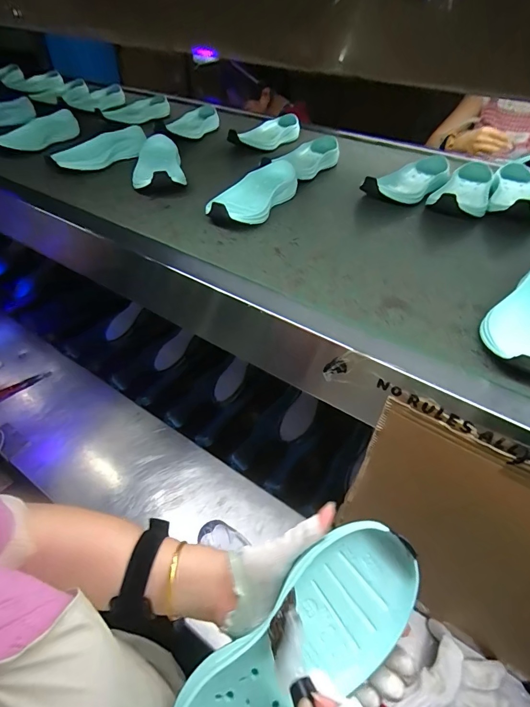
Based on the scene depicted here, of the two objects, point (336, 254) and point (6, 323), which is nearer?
point (336, 254)

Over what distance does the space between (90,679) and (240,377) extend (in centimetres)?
68.7

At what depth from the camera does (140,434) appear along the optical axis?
29.25 inches

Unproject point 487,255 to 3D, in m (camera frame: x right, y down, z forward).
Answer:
(0.339, -0.149, 0.547)

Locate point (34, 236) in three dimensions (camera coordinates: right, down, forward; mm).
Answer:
(-389, -197, 605)

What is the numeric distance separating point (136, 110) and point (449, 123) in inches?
36.72

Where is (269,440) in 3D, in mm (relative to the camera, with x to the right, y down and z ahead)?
(9, 192, 795)

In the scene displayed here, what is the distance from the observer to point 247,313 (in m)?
0.867

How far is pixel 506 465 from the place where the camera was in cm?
31.7

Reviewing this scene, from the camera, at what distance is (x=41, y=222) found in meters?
0.561

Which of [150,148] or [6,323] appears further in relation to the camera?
[6,323]

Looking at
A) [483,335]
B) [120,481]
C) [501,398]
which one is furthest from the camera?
[120,481]

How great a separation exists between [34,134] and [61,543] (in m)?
0.895

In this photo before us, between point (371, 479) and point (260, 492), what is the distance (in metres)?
0.279

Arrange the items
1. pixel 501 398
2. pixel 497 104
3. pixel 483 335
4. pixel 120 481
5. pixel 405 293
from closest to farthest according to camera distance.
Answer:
pixel 501 398 < pixel 483 335 < pixel 405 293 < pixel 120 481 < pixel 497 104

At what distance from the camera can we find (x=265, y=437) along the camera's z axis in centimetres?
79.8

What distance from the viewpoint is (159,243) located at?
19.33 inches

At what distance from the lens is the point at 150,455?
710mm

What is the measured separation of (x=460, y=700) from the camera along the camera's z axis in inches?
18.14

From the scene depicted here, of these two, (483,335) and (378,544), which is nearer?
(378,544)

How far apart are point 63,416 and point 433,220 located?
830 mm

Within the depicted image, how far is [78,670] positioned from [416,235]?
612 millimetres

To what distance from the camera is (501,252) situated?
56.0cm
